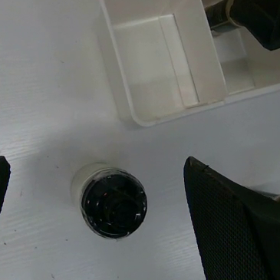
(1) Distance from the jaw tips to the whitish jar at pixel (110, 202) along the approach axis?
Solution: It's 2.6 centimeters.
